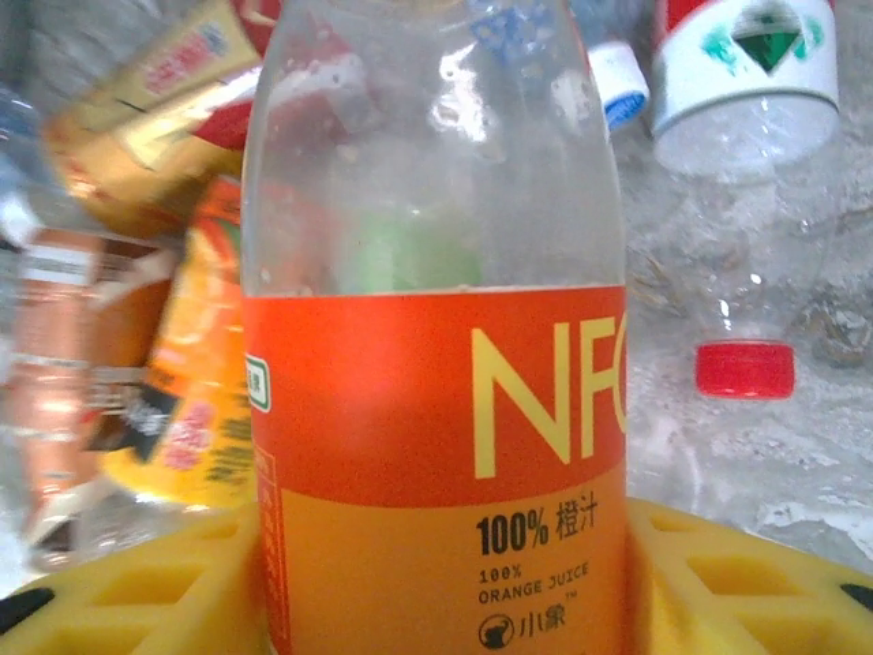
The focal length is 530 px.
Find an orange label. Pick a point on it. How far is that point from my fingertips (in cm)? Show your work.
Where the fingertips would meet: at (444, 529), depth ~ 9.3 cm
Orange label: at (437, 408), depth ~ 5.6 cm
Ahead = object depth - fingertip depth = 5.6 - 9.3 = -3.7 cm
Right of the fingertips ~ -0.1 cm
Down from the fingertips ~ -2.7 cm
Straight-line distance = sqrt(ahead**2 + right**2 + down**2) = sqrt((-3.7)**2 + (-0.1)**2 + (-2.7)**2) = 4.6 cm
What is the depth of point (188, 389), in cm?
19.9
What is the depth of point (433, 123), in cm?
6.0
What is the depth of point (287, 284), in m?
0.064
